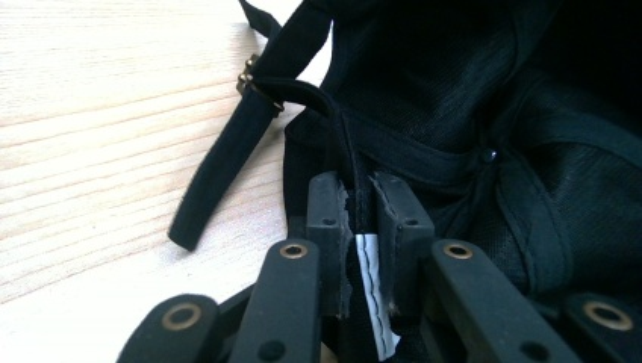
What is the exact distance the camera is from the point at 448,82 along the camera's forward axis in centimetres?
10.1

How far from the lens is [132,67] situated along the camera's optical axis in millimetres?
165

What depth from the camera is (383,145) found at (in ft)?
0.375

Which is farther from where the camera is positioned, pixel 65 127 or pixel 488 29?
pixel 65 127

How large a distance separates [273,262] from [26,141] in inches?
5.27

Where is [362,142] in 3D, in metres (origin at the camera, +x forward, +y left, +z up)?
(0.119, -0.015, 0.014)

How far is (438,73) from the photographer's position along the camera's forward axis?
103 mm

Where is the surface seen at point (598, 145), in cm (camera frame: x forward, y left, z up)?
(9.2, -7.8, 1.0)

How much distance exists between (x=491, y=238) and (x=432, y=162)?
29 millimetres

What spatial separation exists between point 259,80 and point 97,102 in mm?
83

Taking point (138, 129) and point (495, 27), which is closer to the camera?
point (495, 27)

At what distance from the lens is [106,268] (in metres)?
0.116

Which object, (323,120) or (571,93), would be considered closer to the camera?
(571,93)

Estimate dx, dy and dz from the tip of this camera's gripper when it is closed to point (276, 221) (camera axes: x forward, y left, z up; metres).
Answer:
(0.025, 0.028, -0.009)

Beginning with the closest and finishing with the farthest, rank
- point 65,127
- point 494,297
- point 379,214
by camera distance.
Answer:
1. point 494,297
2. point 379,214
3. point 65,127

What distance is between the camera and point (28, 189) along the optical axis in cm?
12.4

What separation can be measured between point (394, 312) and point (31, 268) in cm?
12.1

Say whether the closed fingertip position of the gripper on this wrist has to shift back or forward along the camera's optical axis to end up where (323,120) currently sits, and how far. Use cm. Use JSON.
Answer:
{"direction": "forward", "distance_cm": 2.3}

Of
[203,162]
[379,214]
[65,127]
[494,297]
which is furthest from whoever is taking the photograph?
[65,127]

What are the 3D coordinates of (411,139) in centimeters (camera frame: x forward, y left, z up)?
(10.9, -3.0, 1.4)

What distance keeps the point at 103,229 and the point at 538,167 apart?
14.9 cm

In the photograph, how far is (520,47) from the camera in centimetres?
9.8

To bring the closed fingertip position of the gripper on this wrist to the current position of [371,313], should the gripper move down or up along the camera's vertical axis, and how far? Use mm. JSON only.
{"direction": "down", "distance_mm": 27}

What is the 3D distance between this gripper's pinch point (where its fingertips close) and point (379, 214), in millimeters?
24

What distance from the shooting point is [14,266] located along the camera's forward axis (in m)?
0.111

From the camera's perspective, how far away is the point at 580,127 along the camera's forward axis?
94 mm
